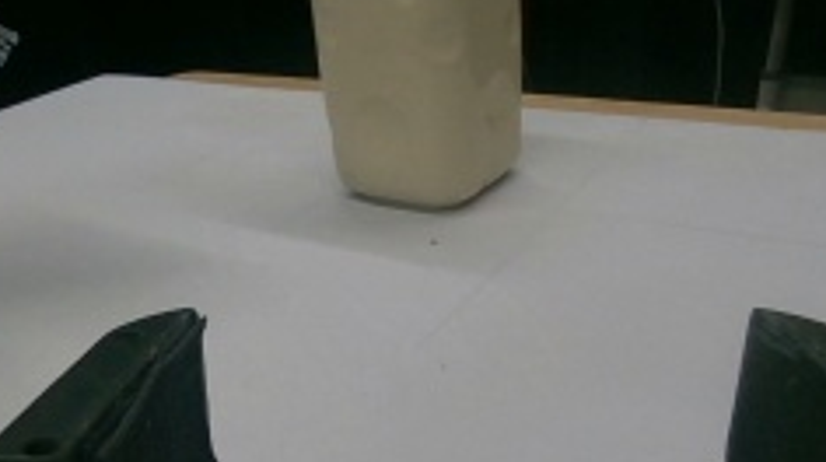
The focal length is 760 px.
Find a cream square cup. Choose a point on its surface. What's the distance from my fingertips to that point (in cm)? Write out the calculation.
Where the fingertips would meet: pixel (468, 394), depth ≈ 11.2 cm
Cream square cup: pixel (418, 12), depth ≈ 32.0 cm
Ahead = object depth − fingertip depth = 32.0 − 11.2 = 20.8 cm
Right of the fingertips ≈ -0.4 cm
Down from the fingertips ≈ -14.6 cm
Distance = √(ahead² + right² + down²) = √(20.8² + (-0.4)² + (-14.6)²) = 25.4 cm
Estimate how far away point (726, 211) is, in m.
0.345
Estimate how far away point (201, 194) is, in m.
0.428
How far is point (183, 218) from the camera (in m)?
0.397
